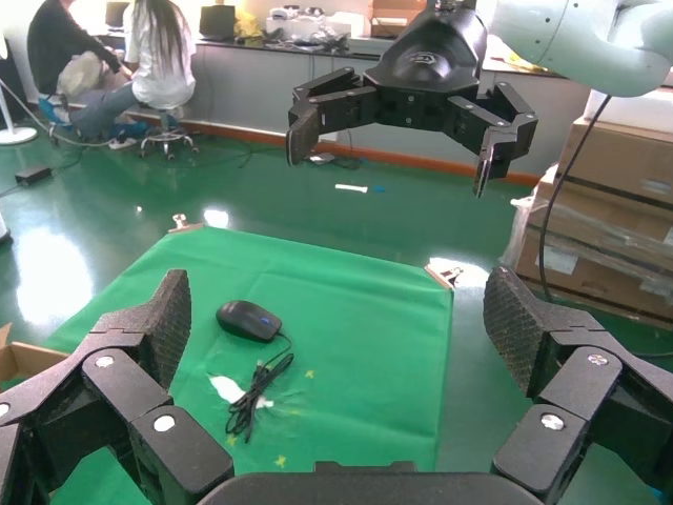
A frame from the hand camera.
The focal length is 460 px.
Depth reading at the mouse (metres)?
Depth: 0.68 metres.

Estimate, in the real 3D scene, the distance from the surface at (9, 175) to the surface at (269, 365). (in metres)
2.94 metres

